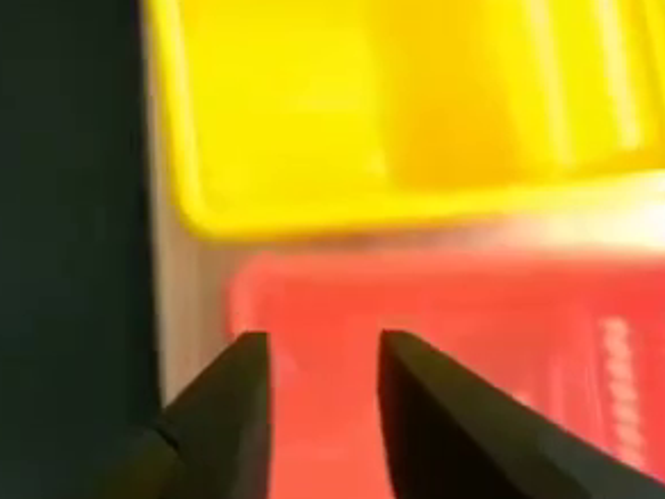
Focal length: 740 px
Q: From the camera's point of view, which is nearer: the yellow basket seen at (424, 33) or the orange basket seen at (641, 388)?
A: the orange basket
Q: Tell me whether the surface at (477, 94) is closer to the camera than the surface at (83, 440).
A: no
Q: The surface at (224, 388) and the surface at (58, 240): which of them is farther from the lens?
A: the surface at (58, 240)
